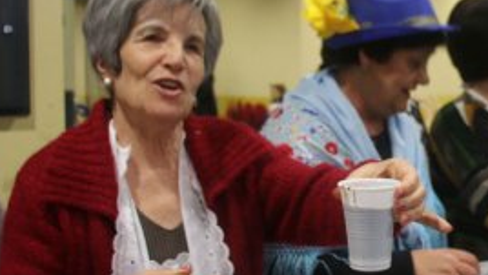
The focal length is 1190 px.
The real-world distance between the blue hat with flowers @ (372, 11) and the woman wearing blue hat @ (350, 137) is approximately 0.27 meters.
